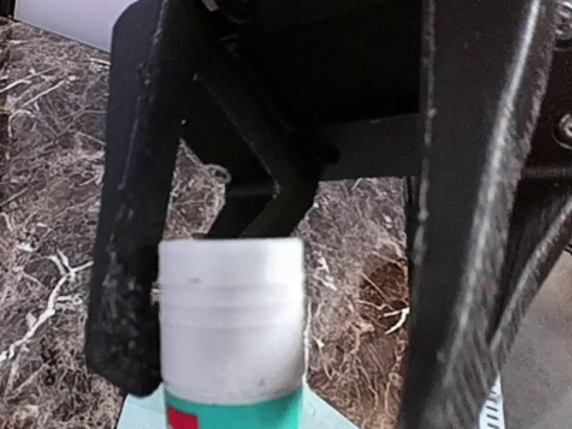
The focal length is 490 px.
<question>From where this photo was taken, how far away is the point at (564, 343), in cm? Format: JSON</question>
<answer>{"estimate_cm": 60.7}</answer>
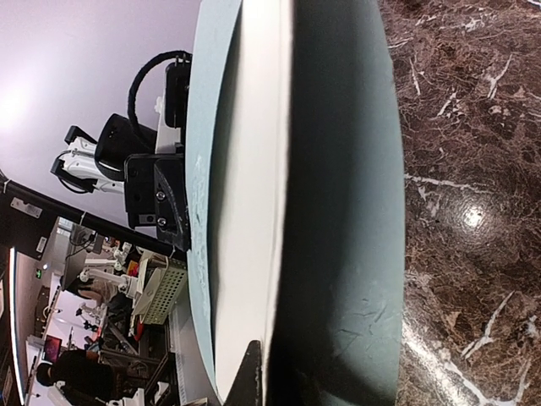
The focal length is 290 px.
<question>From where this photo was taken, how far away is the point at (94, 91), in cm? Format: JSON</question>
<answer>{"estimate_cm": 57.6}</answer>
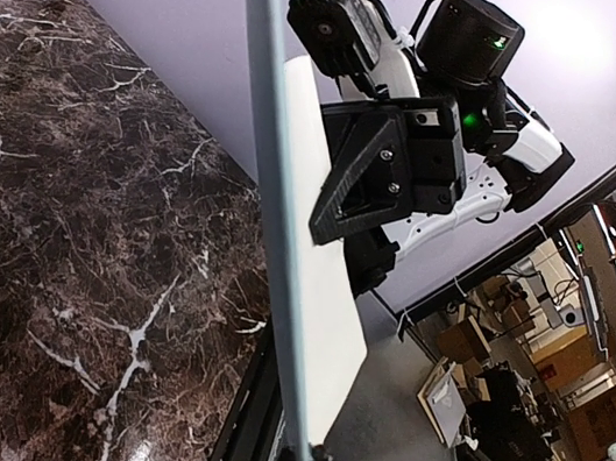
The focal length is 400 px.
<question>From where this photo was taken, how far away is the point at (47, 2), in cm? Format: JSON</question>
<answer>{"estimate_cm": 47.8}</answer>
